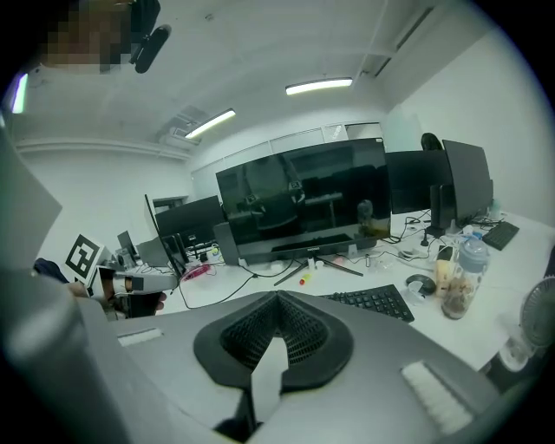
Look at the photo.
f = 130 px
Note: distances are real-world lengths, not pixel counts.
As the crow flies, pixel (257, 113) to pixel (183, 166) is 2.57 meters.
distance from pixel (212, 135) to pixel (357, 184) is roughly 4.04 meters
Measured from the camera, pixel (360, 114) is 2.23 meters away.
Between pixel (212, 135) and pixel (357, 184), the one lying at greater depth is pixel (212, 135).
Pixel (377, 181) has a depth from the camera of 0.39 meters.
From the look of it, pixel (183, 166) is 3.17 meters from the camera.
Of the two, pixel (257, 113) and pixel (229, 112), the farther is pixel (257, 113).
